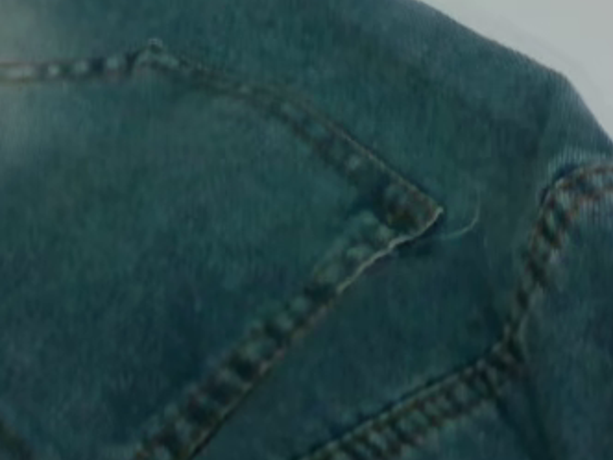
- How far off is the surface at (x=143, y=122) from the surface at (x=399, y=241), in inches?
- About 2.9 in
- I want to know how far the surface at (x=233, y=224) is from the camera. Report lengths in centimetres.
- About 26.8 cm
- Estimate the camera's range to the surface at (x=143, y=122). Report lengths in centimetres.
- About 28.5 cm
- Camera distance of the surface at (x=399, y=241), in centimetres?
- About 26.9 cm
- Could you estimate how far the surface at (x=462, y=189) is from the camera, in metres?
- About 0.278 m
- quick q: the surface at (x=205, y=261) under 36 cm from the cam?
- Yes
